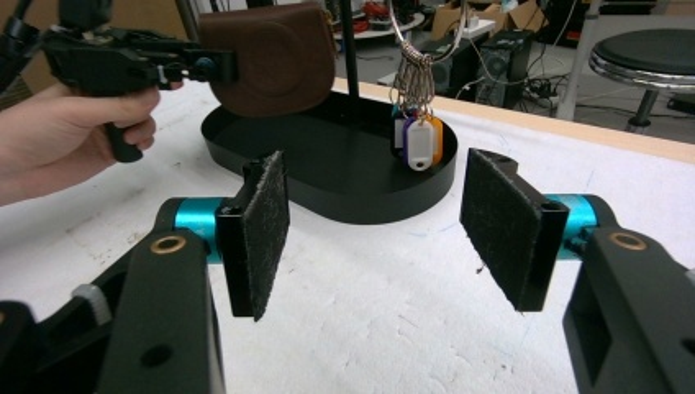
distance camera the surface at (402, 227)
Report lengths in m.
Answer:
0.280
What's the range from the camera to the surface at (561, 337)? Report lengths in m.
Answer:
0.197
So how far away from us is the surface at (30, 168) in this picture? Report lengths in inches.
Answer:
10.9
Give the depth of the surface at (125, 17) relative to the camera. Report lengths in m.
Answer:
1.610
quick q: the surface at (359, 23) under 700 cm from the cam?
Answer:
Yes.
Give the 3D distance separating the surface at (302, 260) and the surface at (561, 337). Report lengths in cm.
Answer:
16.9
